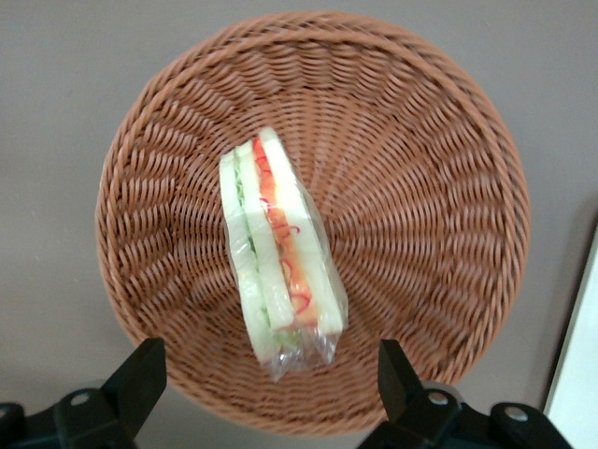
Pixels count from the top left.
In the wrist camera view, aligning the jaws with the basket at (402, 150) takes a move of 9 centimeters right and 9 centimeters up.
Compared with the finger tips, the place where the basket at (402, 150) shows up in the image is higher.
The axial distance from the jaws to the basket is 12 centimeters.
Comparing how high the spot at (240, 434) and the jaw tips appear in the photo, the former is lower.
